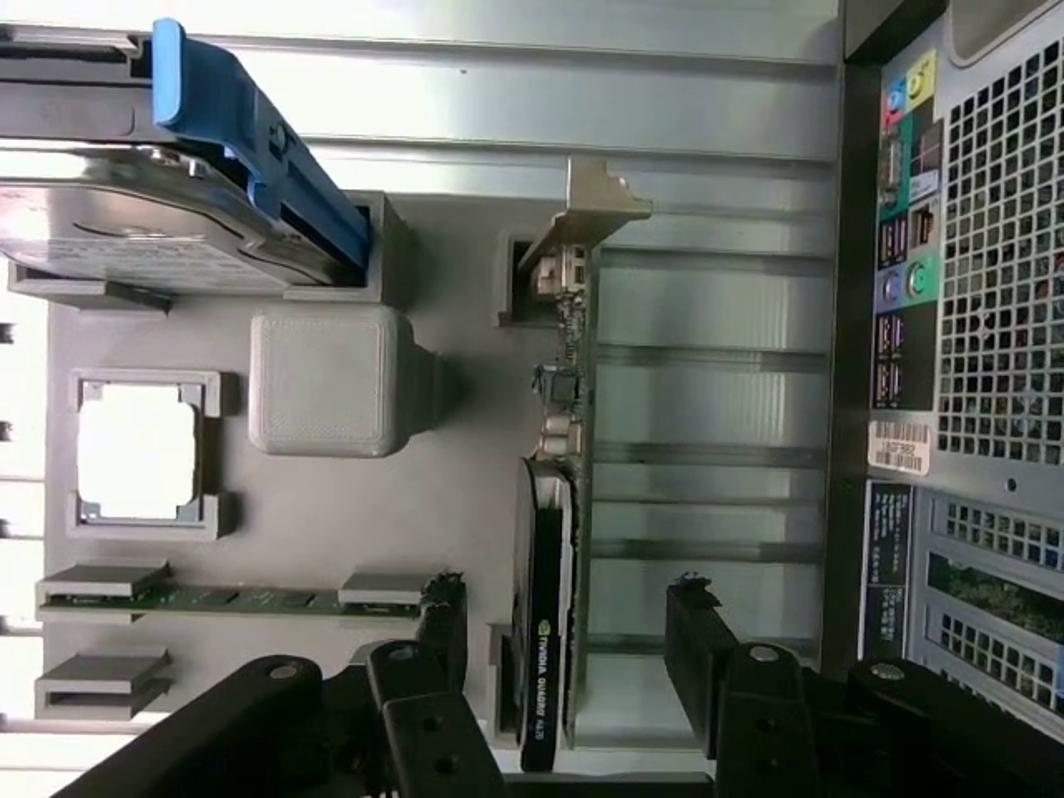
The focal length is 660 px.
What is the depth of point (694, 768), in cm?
27.2
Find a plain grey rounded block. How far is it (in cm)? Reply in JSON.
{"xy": [344, 386], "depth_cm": 12.0}
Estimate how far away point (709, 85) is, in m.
0.266
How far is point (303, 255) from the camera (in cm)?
18.4
